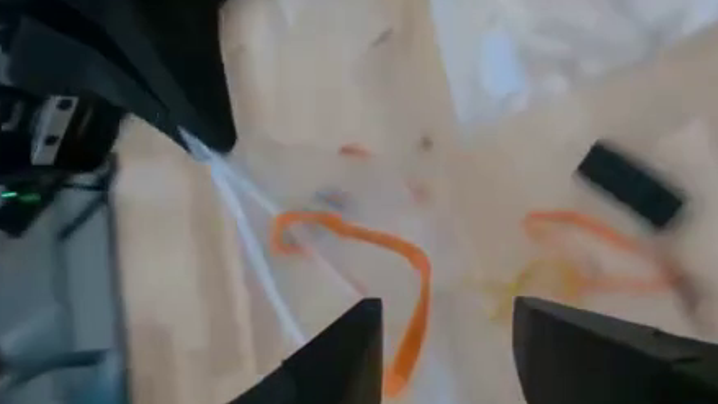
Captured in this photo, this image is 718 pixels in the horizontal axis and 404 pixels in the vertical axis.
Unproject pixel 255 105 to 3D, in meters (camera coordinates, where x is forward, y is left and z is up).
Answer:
(0.481, 0.090, 0.085)

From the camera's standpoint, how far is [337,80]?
1.361 ft

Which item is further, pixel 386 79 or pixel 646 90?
pixel 386 79

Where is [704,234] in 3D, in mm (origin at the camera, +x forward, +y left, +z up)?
(229, -157, -15)

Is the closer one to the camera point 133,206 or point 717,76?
point 717,76

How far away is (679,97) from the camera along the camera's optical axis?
24.7 cm

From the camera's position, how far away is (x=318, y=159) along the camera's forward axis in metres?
0.414

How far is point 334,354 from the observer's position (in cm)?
7.9

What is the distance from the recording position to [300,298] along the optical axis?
0.401 m

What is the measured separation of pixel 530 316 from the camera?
96 mm

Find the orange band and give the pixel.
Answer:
(375, 236)

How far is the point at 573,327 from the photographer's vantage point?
81mm

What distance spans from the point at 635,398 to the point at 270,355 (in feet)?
1.227

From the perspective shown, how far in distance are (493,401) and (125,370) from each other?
1.389 feet

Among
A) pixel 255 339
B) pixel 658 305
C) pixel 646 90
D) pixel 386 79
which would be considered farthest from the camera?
pixel 255 339

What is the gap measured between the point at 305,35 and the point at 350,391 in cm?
41.7

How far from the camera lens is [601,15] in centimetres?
28.1

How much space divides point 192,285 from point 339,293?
18.9 cm
